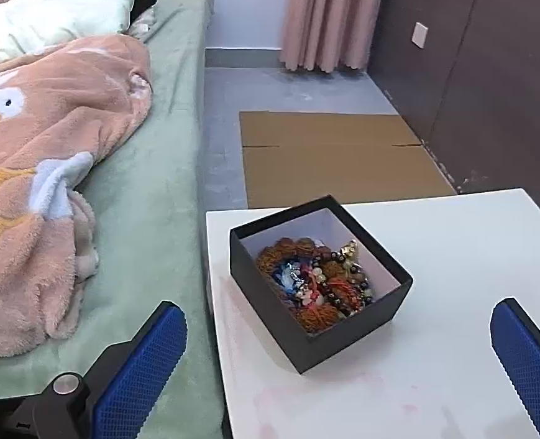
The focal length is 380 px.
What's the distance to pixel 355,16 from the camera position?
A. 1.557m
B. 0.832m
C. 0.444m
A. 1.557m
Order pixel 494,125 and the white table seen at 398,432 by distance to the camera: which is closest?
A. the white table seen at 398,432
B. pixel 494,125
A. the white table seen at 398,432
How far does the camera sit from pixel 479,191?
A. 1.066m
B. 0.610m
C. 1.865m
D. 3.261m
A. 1.066m
Tell me the distance from the viewpoint to pixel 99,229.
A. 0.385m
B. 0.079m
C. 0.227m
D. 0.134m
A. 0.385m
If you measured from the camera, would pixel 291,55 or pixel 443,228 be closer?
A. pixel 291,55
B. pixel 443,228
B. pixel 443,228
What's the camera depth reading for pixel 303,101?
A. 5.669m
B. 0.821m
C. 2.977m
D. 1.564m
D. 1.564m
How far does the white table seen at 398,432 sit from pixel 99,229?
A. 1.058m
B. 0.603m
C. 1.855m
D. 0.344m
D. 0.344m
